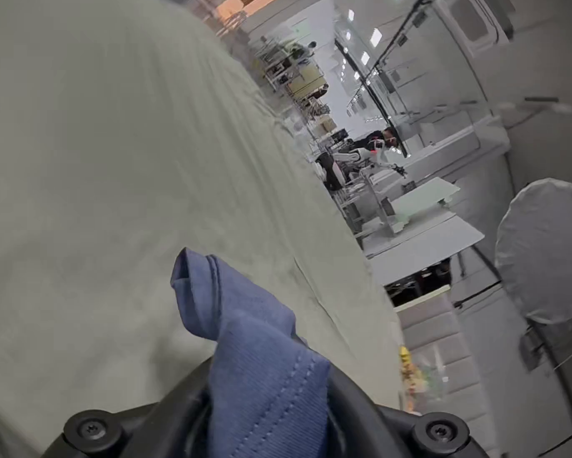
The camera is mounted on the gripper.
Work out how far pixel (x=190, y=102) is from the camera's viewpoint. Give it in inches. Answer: 15.7
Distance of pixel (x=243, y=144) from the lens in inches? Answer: 20.7
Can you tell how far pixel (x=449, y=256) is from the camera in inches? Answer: 100.3
